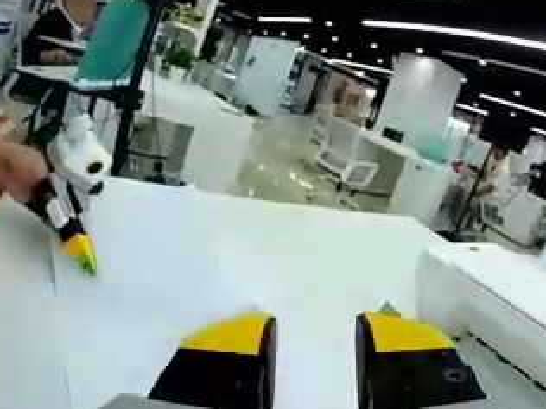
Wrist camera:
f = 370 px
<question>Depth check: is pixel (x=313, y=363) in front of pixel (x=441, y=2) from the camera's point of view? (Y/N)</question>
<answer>Y</answer>
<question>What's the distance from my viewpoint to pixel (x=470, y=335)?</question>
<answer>0.51 m</answer>
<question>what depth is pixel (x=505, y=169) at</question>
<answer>3.55 m</answer>
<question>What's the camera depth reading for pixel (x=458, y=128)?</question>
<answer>5.28 m</answer>
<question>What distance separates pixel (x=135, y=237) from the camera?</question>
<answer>0.56 m</answer>
